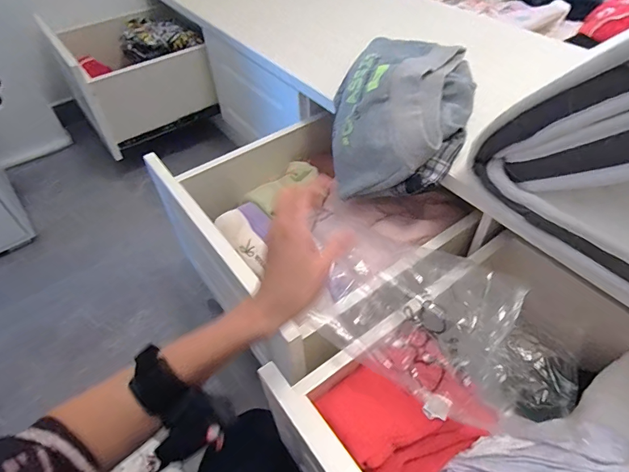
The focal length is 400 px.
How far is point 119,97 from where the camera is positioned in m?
1.11

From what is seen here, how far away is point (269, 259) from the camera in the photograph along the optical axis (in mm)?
344

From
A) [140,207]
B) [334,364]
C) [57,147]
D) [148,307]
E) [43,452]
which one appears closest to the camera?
[43,452]

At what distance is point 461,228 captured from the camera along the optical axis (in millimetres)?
672

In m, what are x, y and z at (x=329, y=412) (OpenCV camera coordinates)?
(0.018, 0.215, 0.489)

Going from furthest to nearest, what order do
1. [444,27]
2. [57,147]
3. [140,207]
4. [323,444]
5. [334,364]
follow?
1. [57,147]
2. [140,207]
3. [444,27]
4. [334,364]
5. [323,444]

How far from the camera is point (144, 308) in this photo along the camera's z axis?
0.96 meters

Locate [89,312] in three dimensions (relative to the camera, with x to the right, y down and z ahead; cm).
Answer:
(-54.1, 18.3, 95.4)

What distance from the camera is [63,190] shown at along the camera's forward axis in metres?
1.28

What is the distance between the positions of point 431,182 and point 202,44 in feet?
2.96

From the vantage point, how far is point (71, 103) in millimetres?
1289

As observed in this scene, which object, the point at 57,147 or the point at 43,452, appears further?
the point at 57,147

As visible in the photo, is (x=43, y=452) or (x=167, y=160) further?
(x=167, y=160)

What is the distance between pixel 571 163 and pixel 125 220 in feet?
3.90

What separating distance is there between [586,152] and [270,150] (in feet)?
1.98

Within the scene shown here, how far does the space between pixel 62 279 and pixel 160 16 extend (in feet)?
2.83

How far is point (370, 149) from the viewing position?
26.22 inches

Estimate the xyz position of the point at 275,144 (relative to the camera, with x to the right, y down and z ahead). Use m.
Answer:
(-0.087, -0.201, 0.884)

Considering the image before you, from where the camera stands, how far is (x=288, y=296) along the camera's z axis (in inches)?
13.30

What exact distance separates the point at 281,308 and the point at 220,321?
5.5 cm

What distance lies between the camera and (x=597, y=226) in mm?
478

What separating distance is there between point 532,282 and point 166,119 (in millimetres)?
1104

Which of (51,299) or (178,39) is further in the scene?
(178,39)
